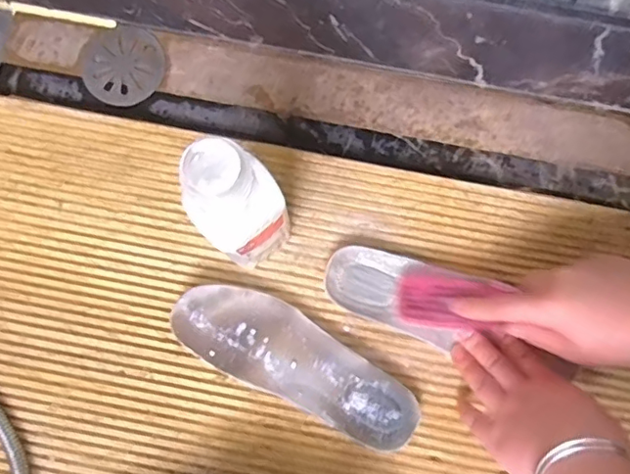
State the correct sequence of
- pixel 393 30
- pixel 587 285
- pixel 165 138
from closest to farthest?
pixel 587 285 < pixel 393 30 < pixel 165 138

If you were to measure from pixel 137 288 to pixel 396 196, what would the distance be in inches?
9.64

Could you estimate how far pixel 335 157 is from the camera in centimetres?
52.5

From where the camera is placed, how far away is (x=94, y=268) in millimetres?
506

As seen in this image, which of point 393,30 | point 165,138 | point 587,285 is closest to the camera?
point 587,285

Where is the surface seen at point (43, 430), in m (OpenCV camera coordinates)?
(-0.231, 0.164, 0.487)

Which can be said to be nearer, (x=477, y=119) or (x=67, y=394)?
(x=67, y=394)

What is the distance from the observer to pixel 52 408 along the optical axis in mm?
490

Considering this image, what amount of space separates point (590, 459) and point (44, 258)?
1.480 ft

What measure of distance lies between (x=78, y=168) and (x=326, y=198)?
22.5 centimetres

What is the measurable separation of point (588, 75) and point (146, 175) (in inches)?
15.55

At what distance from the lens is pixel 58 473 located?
481 mm

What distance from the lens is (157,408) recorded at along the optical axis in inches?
19.33

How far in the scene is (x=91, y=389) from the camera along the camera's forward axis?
19.37 inches

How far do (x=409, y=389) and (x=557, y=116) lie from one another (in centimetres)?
29.1

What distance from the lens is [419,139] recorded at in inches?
21.36

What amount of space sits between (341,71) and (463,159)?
5.59 inches

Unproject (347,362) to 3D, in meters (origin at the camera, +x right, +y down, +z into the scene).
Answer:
(0.028, 0.106, 0.483)

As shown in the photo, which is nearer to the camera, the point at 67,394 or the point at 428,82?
the point at 67,394

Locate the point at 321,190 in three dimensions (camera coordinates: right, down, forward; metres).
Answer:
(0.006, -0.042, 0.518)

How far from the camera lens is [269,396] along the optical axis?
490 millimetres

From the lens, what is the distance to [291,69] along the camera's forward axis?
0.545m

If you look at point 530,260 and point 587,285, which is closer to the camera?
point 587,285
